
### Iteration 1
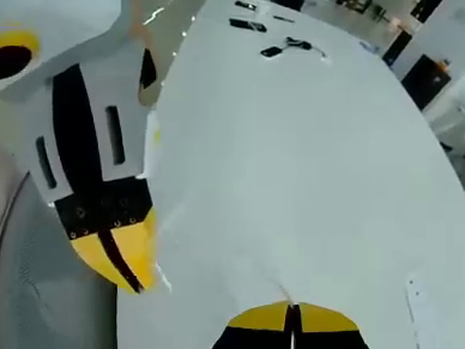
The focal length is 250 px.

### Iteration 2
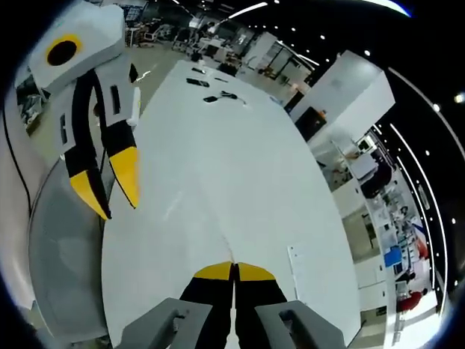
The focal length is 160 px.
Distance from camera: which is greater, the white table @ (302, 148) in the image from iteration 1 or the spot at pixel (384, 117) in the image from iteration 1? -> spot at pixel (384, 117) in the image from iteration 1
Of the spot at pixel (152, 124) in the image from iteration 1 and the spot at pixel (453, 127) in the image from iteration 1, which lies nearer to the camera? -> spot at pixel (152, 124) in the image from iteration 1
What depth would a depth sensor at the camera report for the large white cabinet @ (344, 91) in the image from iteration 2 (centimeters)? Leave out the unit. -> 191.5
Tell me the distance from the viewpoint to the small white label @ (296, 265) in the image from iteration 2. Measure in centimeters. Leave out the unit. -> 47.1
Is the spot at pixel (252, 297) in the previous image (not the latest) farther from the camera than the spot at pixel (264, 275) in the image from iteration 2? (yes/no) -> Yes.
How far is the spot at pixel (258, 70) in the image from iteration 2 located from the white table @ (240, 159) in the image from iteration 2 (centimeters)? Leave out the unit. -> 636.7
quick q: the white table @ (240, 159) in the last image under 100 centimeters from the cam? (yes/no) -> Yes.
